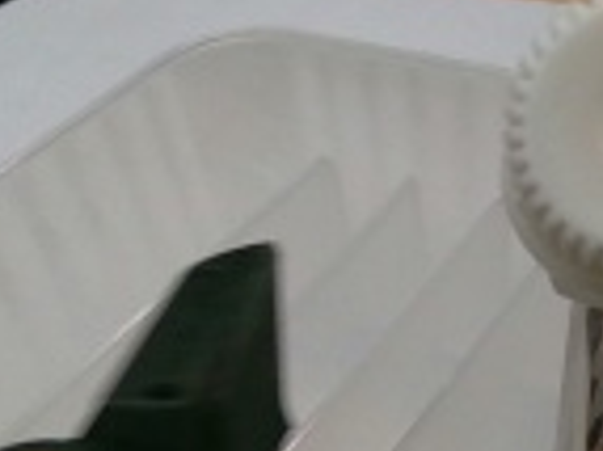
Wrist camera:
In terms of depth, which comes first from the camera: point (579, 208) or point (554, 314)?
point (579, 208)
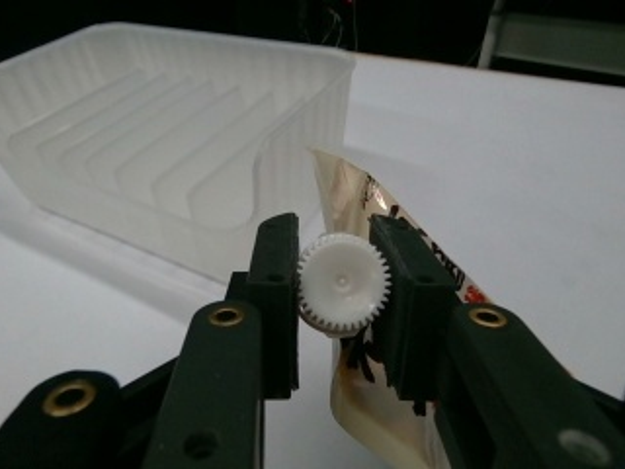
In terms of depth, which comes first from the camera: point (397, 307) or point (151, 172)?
point (397, 307)
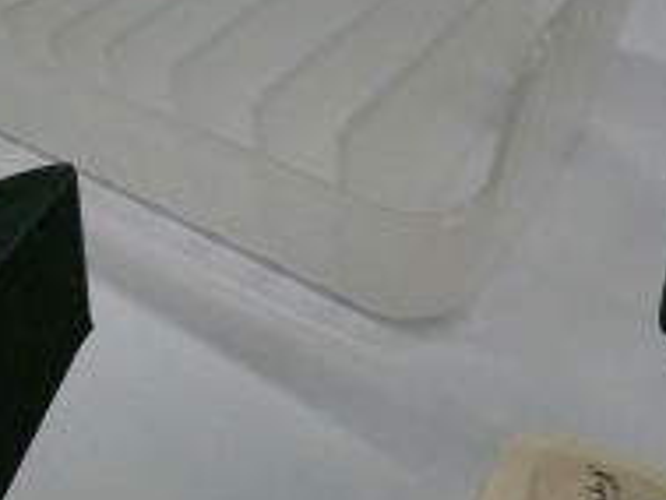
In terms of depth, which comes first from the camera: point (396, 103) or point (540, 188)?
point (396, 103)
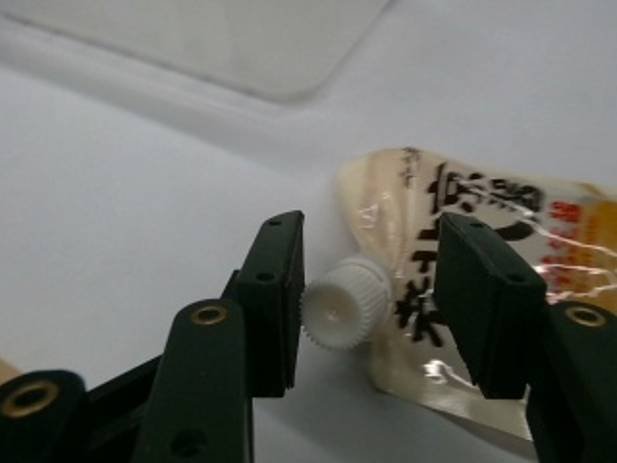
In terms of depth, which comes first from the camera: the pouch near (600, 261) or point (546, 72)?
the pouch near (600, 261)
